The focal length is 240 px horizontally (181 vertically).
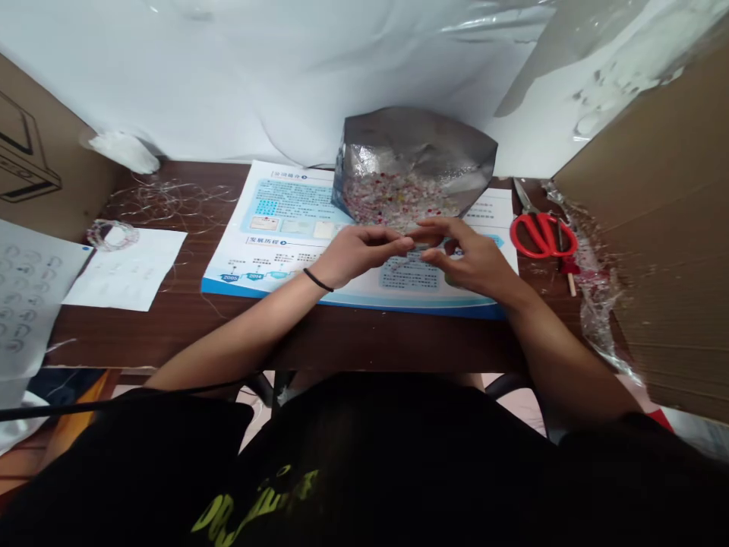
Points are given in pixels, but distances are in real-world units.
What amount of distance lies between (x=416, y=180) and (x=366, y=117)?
125mm

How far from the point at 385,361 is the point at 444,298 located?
18.8 cm

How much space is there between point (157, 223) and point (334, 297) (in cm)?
29.6

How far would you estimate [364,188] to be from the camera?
1.227 feet

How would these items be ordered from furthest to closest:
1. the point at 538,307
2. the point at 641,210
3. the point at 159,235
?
1. the point at 159,235
2. the point at 641,210
3. the point at 538,307

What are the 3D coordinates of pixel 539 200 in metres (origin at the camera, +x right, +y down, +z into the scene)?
(0.285, -0.157, 0.387)

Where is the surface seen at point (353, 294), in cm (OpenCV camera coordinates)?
(-1.4, 3.7, 31.8)

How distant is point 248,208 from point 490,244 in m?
0.332

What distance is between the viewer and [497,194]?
1.279 ft

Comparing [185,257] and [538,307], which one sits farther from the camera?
[185,257]

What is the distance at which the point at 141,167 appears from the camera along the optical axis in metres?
0.367

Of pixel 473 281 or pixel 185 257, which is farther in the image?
pixel 185 257

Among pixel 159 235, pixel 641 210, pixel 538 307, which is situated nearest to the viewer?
pixel 538 307

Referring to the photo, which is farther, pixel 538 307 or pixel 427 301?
pixel 427 301

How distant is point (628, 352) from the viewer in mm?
303

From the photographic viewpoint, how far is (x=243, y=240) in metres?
0.345

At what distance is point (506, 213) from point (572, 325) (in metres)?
0.233

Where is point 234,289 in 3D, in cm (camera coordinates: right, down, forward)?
(-16.9, 2.8, 32.0)

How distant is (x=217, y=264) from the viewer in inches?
13.00

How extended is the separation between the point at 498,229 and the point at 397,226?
156mm

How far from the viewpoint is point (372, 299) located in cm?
31.5

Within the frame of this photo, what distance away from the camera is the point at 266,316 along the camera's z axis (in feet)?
0.791

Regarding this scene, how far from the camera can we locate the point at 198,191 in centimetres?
37.5
